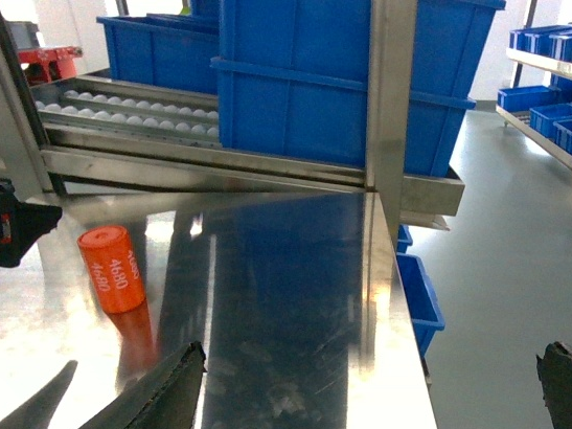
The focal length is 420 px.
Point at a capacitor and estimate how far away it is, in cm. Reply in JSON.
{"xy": [115, 270], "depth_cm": 42.4}
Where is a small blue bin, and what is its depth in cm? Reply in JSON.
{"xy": [420, 303], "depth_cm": 122.1}
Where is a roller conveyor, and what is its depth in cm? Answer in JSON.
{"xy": [124, 104], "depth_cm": 106.6}
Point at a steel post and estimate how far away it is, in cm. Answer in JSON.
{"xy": [393, 104], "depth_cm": 67.8}
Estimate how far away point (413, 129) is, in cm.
78.3
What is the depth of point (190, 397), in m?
0.09
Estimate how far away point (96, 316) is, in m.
0.44
